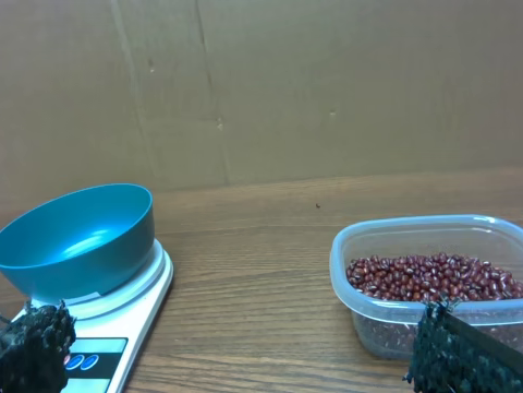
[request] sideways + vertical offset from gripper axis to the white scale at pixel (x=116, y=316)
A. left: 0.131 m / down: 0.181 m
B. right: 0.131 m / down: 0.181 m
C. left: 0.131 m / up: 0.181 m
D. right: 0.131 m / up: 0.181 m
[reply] A.
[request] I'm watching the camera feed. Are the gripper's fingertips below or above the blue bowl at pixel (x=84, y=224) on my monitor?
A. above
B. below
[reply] B.
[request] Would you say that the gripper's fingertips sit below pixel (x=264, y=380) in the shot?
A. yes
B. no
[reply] B.
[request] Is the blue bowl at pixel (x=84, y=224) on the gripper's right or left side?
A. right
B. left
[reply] B.
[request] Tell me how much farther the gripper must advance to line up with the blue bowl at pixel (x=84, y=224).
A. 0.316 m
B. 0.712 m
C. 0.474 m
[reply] A.
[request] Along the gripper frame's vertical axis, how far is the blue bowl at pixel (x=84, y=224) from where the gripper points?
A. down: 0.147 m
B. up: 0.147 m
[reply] A.
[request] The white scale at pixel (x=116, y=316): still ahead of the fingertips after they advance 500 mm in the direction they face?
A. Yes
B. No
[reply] B.
